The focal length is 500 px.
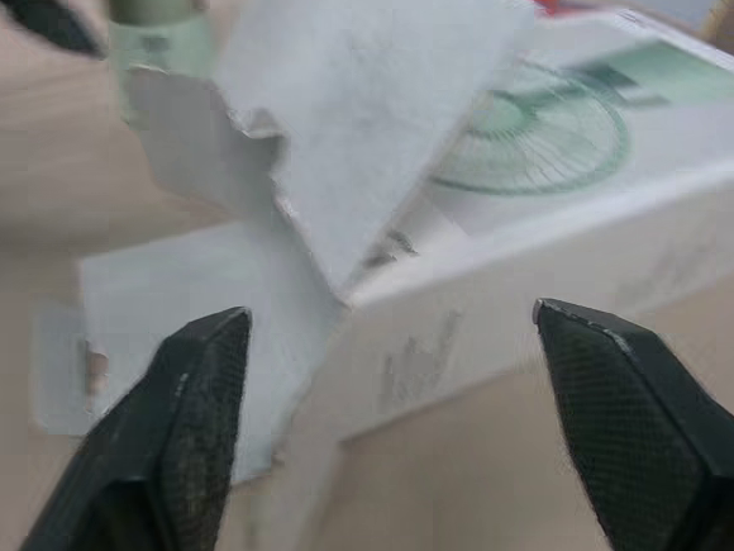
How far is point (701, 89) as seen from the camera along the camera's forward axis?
0.23 meters

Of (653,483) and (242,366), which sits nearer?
(653,483)

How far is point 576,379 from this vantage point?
8.7 cm

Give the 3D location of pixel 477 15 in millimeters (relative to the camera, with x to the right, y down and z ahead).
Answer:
(27, -64, 125)

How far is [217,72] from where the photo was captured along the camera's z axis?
0.730 ft

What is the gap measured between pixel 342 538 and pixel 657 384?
0.13 meters

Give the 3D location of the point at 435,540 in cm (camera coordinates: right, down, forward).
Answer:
(2.3, 8.9, 16.8)

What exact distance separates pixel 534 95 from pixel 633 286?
3.68 inches

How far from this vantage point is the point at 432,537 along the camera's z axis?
0.17 meters

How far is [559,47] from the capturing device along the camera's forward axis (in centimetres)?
25.9

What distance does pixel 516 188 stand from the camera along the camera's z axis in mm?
174

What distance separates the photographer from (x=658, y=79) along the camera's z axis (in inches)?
9.39

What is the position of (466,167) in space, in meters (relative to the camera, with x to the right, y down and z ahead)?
(0.035, -0.038, 0.180)

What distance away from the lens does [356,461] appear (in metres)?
0.19

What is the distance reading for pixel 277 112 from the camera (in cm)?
18.4

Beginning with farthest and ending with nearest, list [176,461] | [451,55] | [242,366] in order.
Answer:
[451,55]
[242,366]
[176,461]

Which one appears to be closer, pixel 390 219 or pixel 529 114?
pixel 390 219

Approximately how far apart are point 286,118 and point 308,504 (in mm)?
137

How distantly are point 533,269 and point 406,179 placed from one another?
0.06 m

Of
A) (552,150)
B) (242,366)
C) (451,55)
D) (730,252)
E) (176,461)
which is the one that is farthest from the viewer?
(730,252)

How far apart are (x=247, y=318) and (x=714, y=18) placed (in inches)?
19.49

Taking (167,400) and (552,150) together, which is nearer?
(167,400)

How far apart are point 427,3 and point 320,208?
65mm
